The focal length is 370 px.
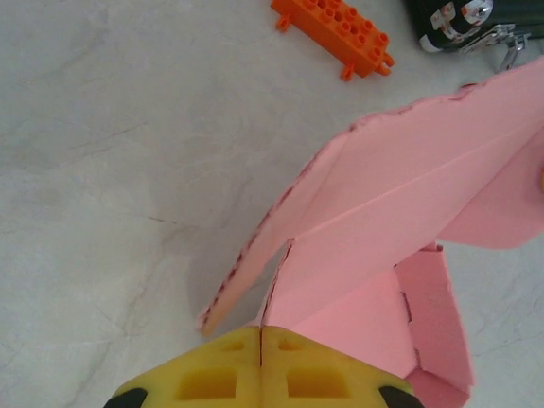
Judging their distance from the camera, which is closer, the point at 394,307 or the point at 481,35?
the point at 394,307

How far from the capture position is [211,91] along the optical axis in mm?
256

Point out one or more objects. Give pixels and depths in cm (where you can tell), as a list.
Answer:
- card (414, 206)
- orange brick (329, 26): 28.5 cm

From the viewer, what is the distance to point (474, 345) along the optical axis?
31.2cm

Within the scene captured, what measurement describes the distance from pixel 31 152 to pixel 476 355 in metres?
0.359

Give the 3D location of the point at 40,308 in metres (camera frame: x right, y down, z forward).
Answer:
(-0.125, 0.056, 0.193)

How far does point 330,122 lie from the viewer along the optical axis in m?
0.292

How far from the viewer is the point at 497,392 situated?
0.312 m

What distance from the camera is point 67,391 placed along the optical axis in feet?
0.627

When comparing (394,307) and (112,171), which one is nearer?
(112,171)

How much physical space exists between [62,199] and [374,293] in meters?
0.209

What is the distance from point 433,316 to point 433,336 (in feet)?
0.053

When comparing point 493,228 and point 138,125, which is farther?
point 138,125

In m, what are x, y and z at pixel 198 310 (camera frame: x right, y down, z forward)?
(-0.045, 0.066, 0.226)

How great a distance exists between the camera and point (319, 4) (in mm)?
289

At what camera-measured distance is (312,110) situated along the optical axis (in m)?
0.287

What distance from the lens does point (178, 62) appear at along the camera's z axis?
250mm

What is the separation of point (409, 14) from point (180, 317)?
33.2 centimetres
